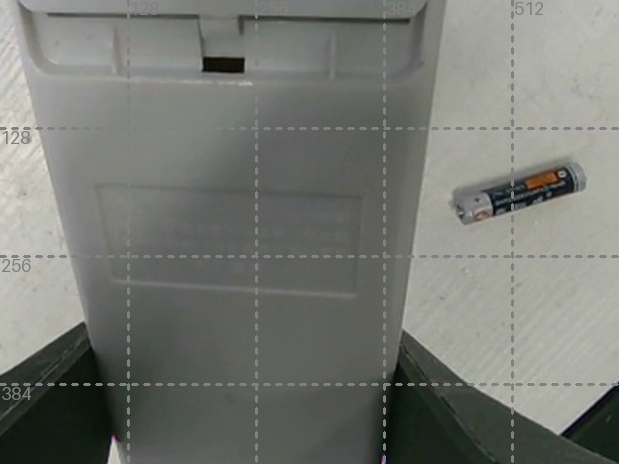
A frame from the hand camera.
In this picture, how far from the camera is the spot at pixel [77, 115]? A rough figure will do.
92 millimeters
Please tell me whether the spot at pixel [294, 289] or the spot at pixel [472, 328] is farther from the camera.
The spot at pixel [472, 328]
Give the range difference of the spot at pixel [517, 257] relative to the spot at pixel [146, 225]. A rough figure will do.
149 millimeters
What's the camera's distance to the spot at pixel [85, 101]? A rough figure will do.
90 millimeters
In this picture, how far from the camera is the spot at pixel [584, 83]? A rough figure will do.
237 millimeters
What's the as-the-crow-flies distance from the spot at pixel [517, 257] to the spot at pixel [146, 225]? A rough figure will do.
178 millimeters
